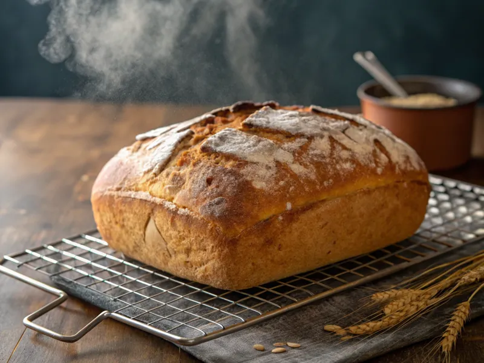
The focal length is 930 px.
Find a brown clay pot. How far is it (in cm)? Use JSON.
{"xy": [428, 123], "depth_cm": 84.2}
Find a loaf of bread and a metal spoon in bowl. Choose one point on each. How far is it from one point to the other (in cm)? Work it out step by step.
Loaf of bread: at (258, 193), depth ≈ 59.9 cm
Metal spoon in bowl: at (379, 72), depth ≈ 88.9 cm
Gap across the image ≈ 16.5 cm
Depth gap = 88.9 - 59.9 = 29.0 cm
Distance = sqrt(gap across the image^2 + depth gap^2) = sqrt(16.5^2 + 29.0^2) = 33.4 cm
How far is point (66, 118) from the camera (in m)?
1.09
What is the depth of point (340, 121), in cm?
67.7
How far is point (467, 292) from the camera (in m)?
0.61
